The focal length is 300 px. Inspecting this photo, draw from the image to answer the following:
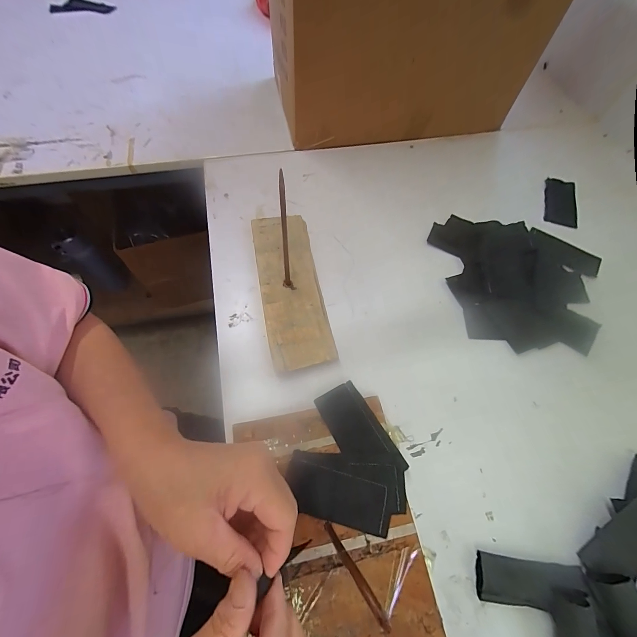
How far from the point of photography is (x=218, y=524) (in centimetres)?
17.5

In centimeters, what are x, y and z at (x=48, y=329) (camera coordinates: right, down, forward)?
(-21.6, 0.9, 24.0)

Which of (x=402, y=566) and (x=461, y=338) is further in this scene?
(x=461, y=338)

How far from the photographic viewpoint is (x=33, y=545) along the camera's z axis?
0.188 meters

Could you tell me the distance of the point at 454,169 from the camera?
1.848ft

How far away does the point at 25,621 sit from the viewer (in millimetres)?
176

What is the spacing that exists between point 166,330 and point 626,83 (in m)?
1.500

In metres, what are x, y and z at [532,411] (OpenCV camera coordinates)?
(0.271, 0.118, 0.379)

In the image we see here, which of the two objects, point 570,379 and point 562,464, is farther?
point 570,379

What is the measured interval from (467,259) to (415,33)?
34.7cm

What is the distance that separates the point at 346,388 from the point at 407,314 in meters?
0.149

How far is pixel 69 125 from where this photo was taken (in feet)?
2.081

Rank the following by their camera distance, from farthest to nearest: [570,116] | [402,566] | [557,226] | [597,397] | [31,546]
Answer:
[570,116]
[557,226]
[597,397]
[402,566]
[31,546]

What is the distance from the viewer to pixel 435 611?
0.283 metres

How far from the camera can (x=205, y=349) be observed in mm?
1258

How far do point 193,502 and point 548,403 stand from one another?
0.424 metres

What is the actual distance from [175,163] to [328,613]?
2.358 feet

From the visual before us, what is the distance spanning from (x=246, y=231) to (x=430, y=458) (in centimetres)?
42.9

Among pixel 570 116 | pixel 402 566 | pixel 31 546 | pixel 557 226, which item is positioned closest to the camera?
pixel 31 546

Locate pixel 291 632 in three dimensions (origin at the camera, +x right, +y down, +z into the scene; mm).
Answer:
(-16, 182, 173)

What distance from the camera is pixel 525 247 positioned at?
475 millimetres

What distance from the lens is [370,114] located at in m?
0.547

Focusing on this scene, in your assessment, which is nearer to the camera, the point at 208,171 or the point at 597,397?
the point at 597,397
